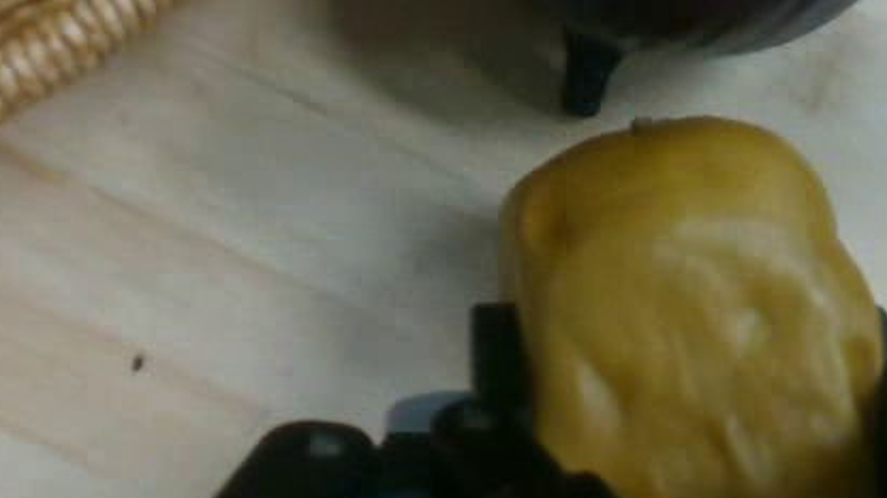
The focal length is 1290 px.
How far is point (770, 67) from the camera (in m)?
0.252
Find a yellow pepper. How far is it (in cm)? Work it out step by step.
Pixel: (704, 323)
Endpoints: (527, 346), (882, 343)
Size in pixels = √((882 − 527)² + (346 − 343)²) = 355 px
True size ≈ 4.3 cm
Distance = focal length × true size ÷ size in pixels = 1290 × 4.3 ÷ 355 = 15.6 cm
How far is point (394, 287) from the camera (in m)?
0.245
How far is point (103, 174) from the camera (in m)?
0.246
